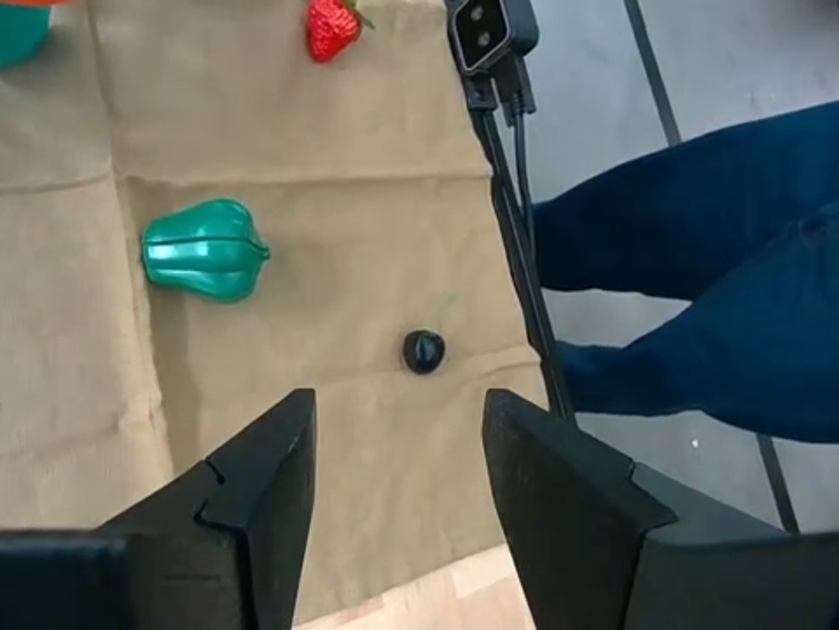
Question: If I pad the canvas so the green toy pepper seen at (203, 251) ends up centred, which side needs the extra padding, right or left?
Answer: left

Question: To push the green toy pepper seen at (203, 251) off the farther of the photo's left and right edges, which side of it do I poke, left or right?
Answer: left

